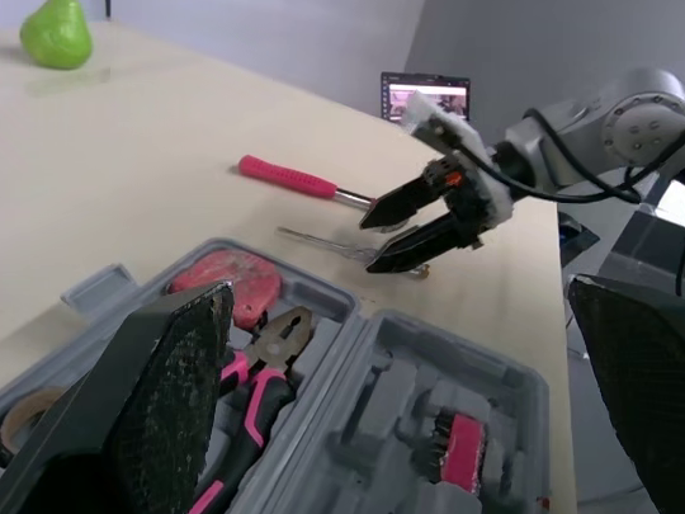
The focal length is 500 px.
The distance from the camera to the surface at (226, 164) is 50.2 centimeters.
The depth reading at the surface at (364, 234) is 43.5 centimeters.
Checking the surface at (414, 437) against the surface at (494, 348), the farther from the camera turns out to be the surface at (494, 348).
